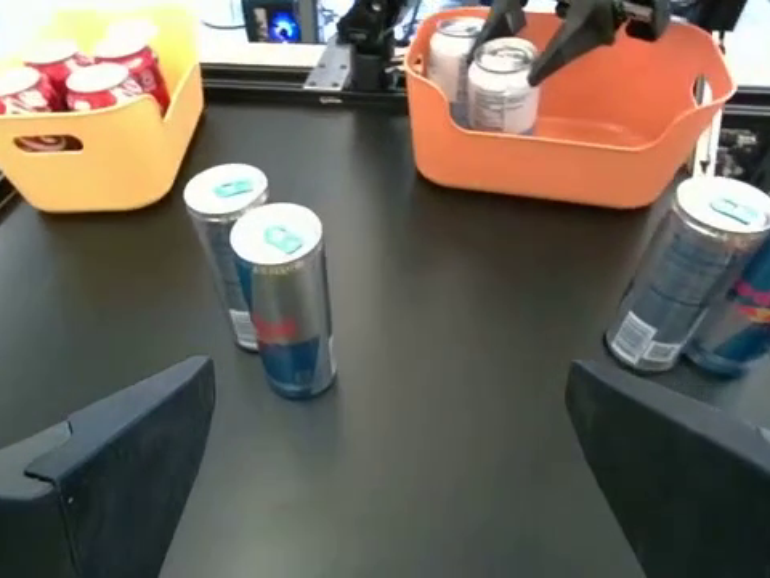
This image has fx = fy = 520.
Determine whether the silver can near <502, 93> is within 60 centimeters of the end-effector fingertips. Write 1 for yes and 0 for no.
1
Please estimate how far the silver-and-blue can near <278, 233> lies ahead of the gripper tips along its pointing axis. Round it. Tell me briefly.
Something like 19 centimeters.
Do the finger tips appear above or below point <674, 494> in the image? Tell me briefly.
In the image, the finger tips are above point <674, 494>.
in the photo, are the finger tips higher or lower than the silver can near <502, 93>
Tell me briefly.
The finger tips are lower in the photo.
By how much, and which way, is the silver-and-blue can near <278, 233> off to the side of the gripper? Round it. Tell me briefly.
About 5 centimeters to the left, I think.
